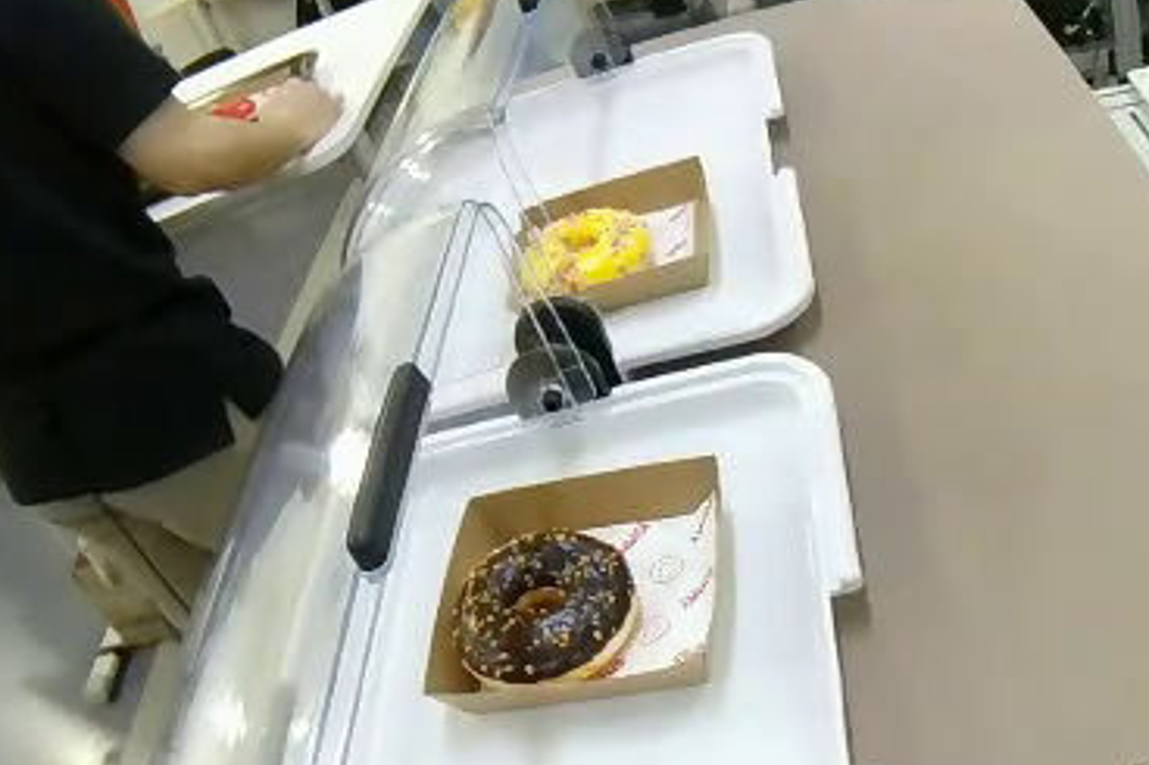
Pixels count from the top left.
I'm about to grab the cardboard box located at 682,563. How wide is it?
0.149 m.

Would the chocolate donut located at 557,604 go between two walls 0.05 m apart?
Nope.

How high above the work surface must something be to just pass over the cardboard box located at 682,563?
0.036 m.

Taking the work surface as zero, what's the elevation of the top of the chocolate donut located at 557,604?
0.041 m.

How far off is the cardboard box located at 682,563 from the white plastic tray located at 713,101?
0.511 m.

